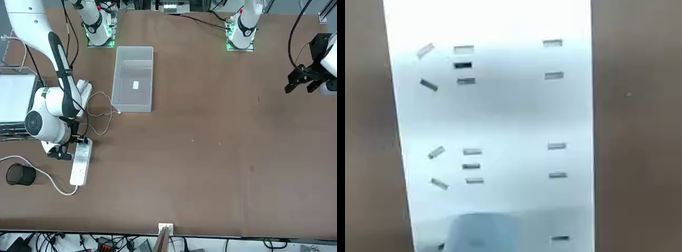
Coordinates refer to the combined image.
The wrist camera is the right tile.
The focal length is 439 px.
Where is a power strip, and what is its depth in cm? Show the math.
Pixel: (489, 86)
Endpoints: (393, 93), (591, 89)
Apparent size = sqrt((591 - 393)^2 + (93 - 89)^2) = 198 px
Physical size ≈ 8.0 cm
Depth = focal length * physical size / apparent size = 439 * 8.0 / 198 = 17.7 cm
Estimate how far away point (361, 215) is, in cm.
21.3
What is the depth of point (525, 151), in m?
0.18
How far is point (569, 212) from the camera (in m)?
0.19
